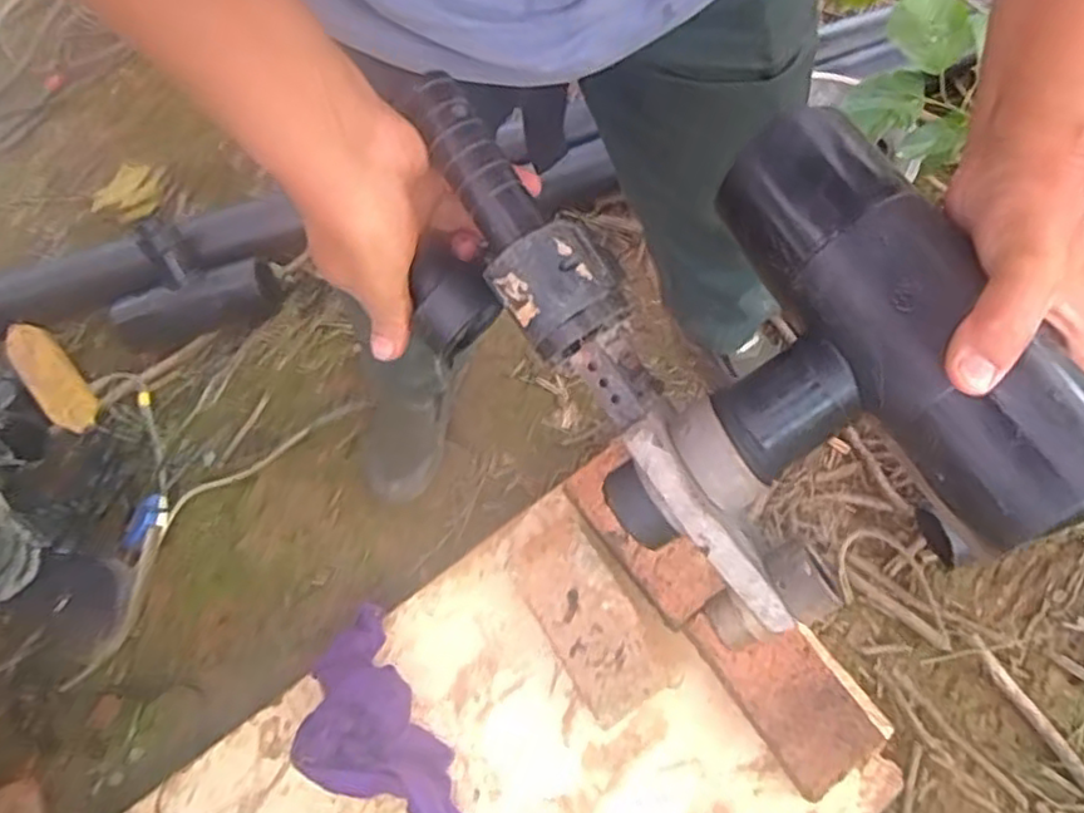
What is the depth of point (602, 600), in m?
0.954
